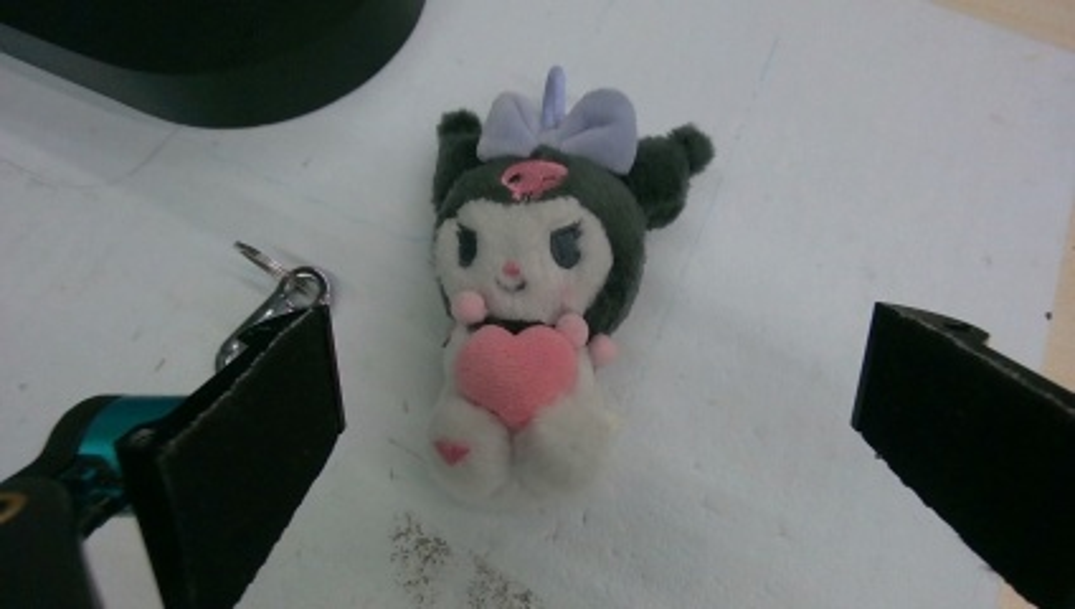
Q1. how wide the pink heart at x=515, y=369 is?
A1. 2.5 centimeters

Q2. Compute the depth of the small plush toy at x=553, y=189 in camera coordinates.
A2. 15.2 centimeters

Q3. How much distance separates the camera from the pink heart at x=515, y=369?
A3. 13.2 centimeters

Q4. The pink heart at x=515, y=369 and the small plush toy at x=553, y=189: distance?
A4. 5.2 centimeters

